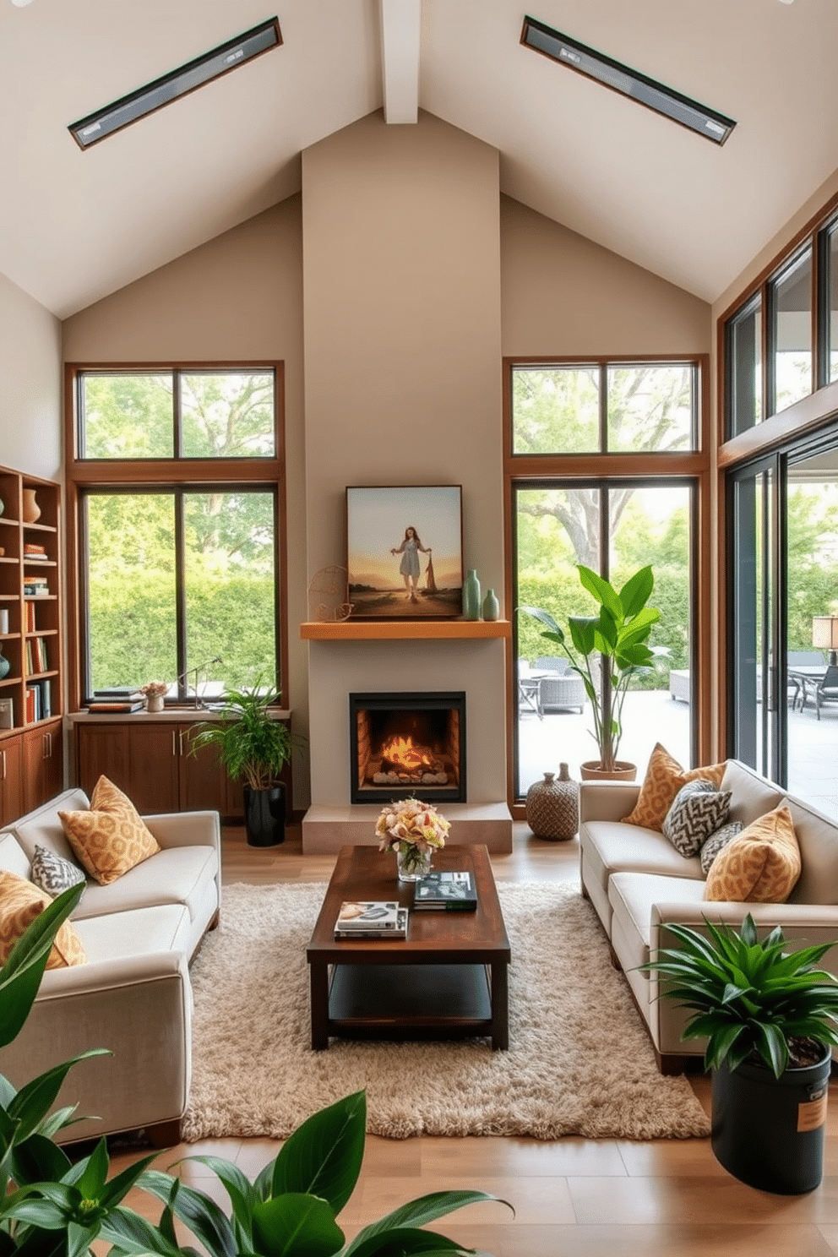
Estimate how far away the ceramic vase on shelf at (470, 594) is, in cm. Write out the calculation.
Edge pixels: (472, 568), (471, 620)
Physical span ~ 34.1 cm
Span in the image = sqrt((472 - 471)**2 + (620 - 568)**2) = 52 px
Focal length ~ 880 px
Depth = focal length * physical span / span in the image = 880 * 34.1 / 52 = 577.1 cm
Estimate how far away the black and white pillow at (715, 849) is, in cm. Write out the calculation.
Edge pixels: (741, 821), (702, 871)
Physical span ~ 26.7 cm
Span in the image = sqrt((741 - 702)**2 + (871 - 821)**2) = 63 px
Depth = focal length * physical span / span in the image = 880 * 26.7 / 63 = 373.0 cm
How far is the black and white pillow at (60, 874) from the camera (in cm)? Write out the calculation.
Edge pixels: (33, 852), (84, 881)
Physical span ~ 22.3 cm
Span in the image = sqrt((84 - 33)**2 + (881 - 852)**2) = 59 px
Depth = focal length * physical span / span in the image = 880 * 22.3 / 59 = 332.6 cm
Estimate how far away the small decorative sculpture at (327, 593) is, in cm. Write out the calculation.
Edge pixels: (330, 565), (330, 621)
Physical span ~ 38.6 cm
Span in the image = 621 - 565 = 56 px
Depth = focal length * physical span / span in the image = 880 * 38.6 / 56 = 606.6 cm
